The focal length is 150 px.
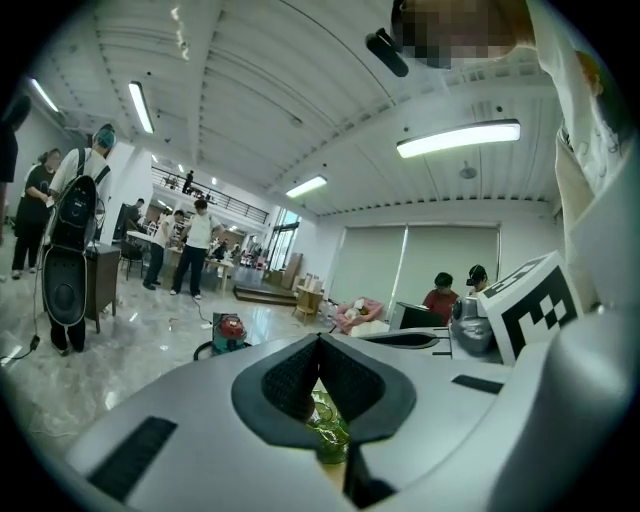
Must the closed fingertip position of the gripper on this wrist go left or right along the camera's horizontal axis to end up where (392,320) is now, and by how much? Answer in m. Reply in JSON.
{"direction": "right", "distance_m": 0.781}

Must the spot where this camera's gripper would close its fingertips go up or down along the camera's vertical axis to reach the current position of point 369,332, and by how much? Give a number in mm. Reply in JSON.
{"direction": "down", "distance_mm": 1202}

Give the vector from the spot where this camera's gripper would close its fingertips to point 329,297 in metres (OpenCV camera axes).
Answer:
(0.304, 1.002, 3.813)

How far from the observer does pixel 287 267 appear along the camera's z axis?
509.7 cm

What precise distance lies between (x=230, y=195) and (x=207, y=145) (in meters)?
4.103

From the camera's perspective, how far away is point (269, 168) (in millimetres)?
2808

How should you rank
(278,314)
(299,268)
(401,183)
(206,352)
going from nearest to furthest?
(206,352)
(401,183)
(278,314)
(299,268)

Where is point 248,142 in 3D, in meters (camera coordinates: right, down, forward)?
(-1.195, -2.000, 2.095)

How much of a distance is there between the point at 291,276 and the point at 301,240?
4.405ft

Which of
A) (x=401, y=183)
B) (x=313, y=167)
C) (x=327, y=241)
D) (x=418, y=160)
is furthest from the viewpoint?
(x=327, y=241)

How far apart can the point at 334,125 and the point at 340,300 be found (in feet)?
11.391

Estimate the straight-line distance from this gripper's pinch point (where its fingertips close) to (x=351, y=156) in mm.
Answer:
2497

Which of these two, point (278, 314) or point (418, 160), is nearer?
point (418, 160)

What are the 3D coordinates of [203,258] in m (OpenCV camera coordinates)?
(-2.125, 0.010, 2.419)

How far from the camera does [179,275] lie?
213.4 centimetres

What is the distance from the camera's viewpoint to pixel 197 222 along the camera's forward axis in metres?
2.224

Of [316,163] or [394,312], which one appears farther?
[316,163]

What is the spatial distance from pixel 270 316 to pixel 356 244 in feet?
8.597

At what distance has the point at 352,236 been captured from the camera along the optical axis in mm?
3913

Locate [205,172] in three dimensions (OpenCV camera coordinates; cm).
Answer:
(-270.5, -206.7, 285.4)

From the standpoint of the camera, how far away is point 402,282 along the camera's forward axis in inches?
106.13

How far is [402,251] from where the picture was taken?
2.845 metres

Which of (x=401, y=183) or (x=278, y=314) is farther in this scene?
(x=278, y=314)

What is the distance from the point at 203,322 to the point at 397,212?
3.891m

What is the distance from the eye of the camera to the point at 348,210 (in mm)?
3868

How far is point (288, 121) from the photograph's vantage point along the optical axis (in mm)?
1587

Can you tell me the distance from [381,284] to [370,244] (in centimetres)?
98.8
